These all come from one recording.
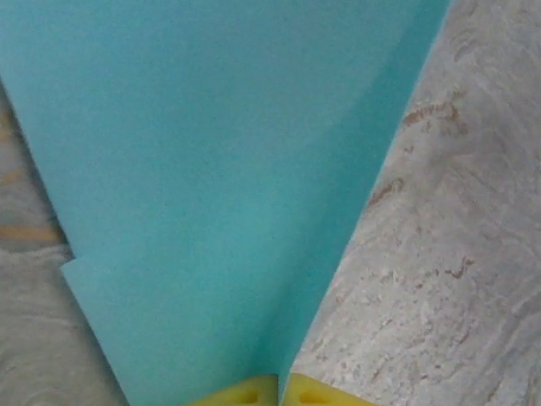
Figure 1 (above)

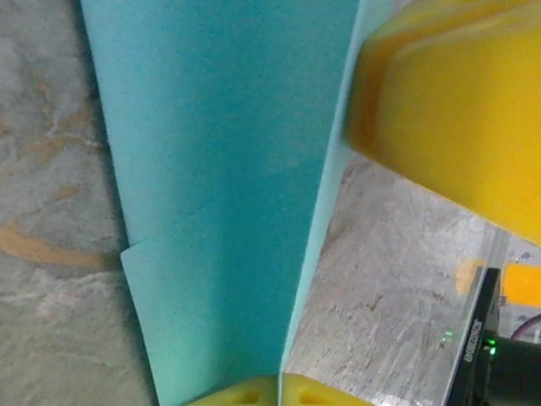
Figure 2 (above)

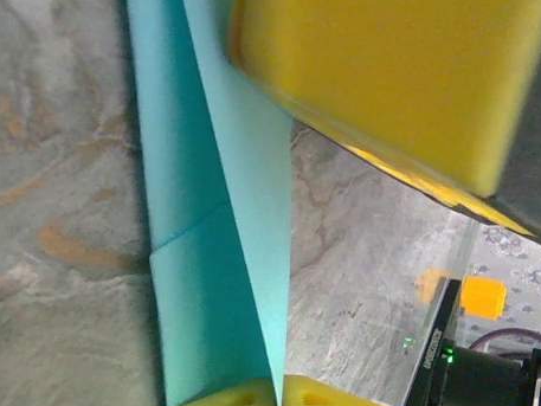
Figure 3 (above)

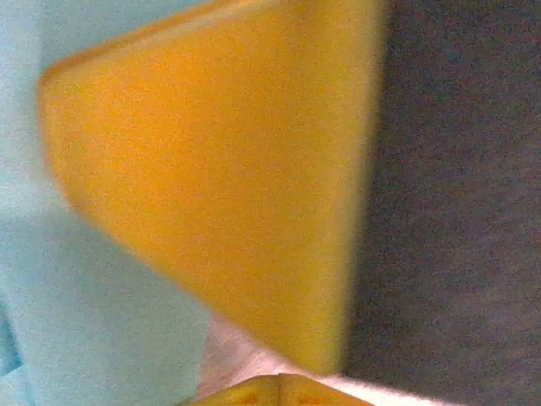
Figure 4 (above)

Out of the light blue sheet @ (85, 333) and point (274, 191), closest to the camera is point (274, 191).
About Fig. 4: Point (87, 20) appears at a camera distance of 6 centimetres.
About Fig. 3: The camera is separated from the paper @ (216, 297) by 8 centimetres.
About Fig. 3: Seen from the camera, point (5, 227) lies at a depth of 5 centimetres.
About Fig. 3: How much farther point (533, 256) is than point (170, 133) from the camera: 54 centimetres.
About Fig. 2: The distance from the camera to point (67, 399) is 6 centimetres.
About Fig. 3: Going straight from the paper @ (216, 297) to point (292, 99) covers 4 centimetres.
